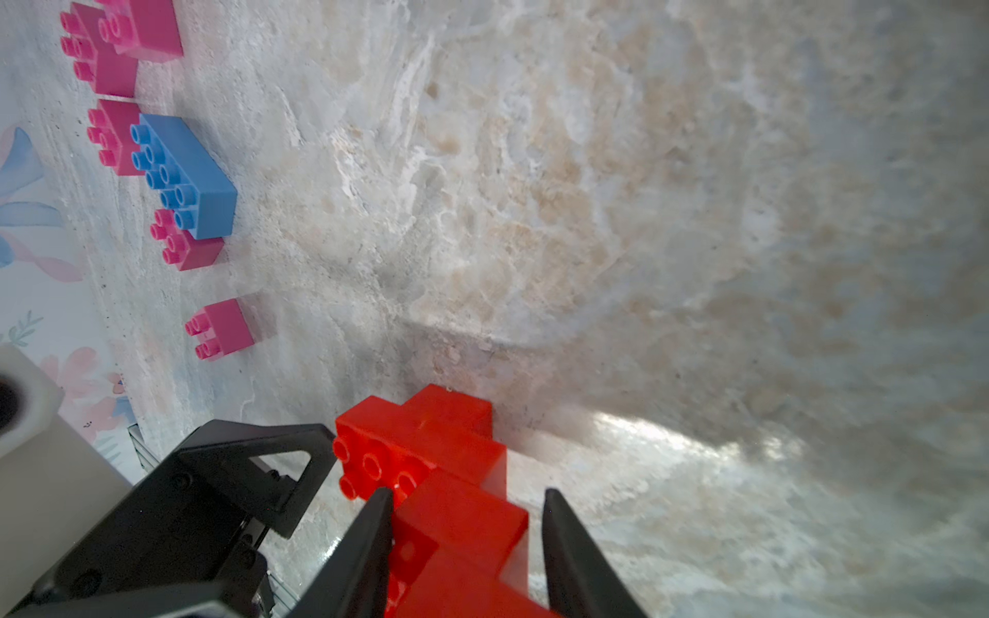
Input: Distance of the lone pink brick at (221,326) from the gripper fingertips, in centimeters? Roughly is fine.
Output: 21 cm
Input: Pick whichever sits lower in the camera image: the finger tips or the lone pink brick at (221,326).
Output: the finger tips
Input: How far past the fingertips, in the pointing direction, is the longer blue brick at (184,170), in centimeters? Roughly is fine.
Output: 13 cm
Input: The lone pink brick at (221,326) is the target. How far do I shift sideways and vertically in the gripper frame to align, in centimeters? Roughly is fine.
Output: left: 16 cm; down: 2 cm
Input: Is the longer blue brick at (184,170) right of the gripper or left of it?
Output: left
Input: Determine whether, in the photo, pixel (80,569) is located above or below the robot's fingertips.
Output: below
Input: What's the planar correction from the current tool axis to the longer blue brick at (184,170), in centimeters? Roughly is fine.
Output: left: 15 cm; up: 7 cm
